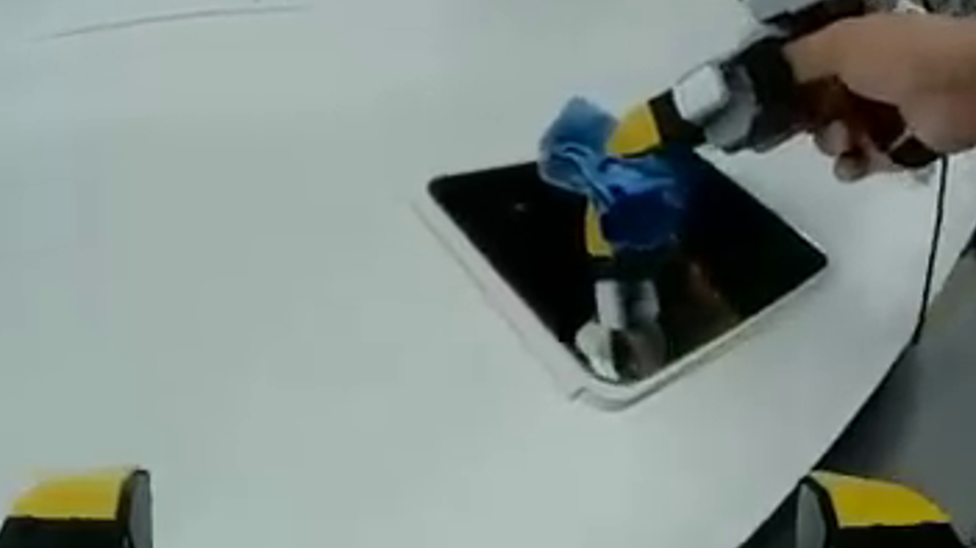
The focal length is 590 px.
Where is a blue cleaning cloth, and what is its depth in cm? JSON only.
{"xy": [635, 196], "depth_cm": 32.4}
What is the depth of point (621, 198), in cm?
32.3
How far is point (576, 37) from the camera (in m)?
0.640
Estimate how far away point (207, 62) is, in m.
0.438
